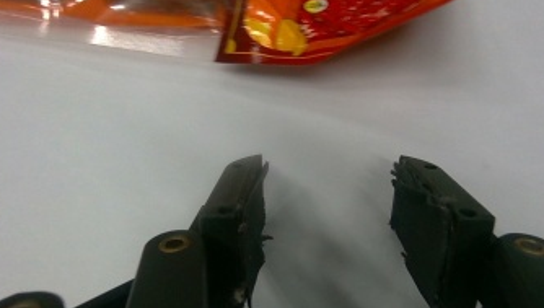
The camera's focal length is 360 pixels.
Comparing the spot at 132,25 with the spot at 367,22, the object at greater depth is the spot at 132,25.
The spot at 303,255 and the spot at 390,211 sit about 3.2 centimeters from each other.
By my estimate, the spot at 303,255 is 10.7 centimeters from the camera.
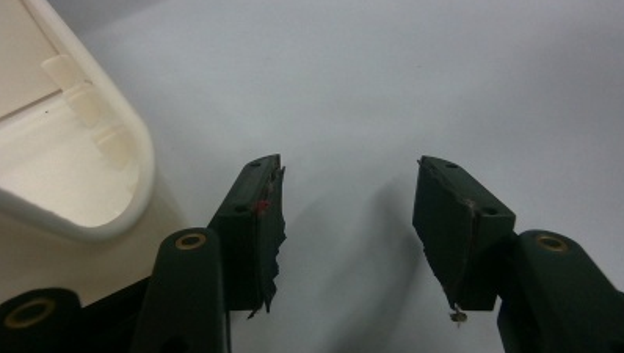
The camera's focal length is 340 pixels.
Comparing the spot at 532,74 with the spot at 315,209, the object at greater depth is the spot at 532,74.
The spot at 315,209 and the spot at 532,74 sit about 11.9 centimeters from each other.
By my estimate, the spot at 563,24 is 16.9 centimeters from the camera.
